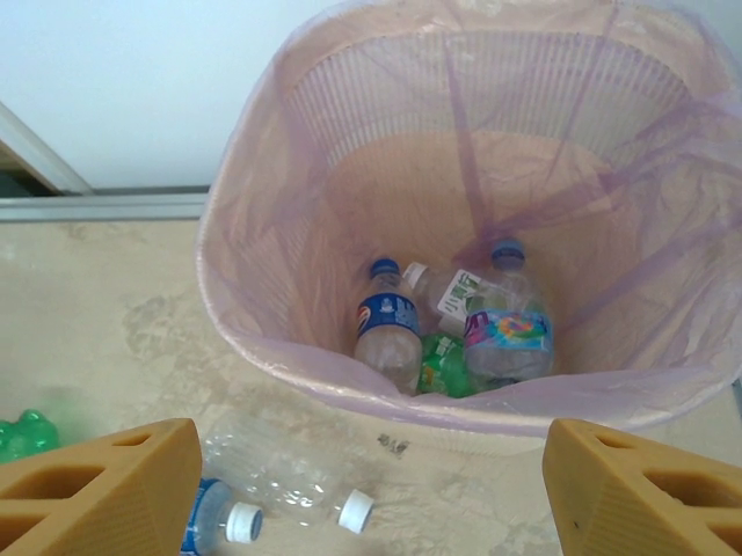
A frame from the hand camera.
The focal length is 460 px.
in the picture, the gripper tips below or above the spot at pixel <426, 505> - Above
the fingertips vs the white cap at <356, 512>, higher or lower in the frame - Higher
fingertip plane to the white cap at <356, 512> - 183 millimetres
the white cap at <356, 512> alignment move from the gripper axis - Left: 13 millimetres, down: 279 millimetres
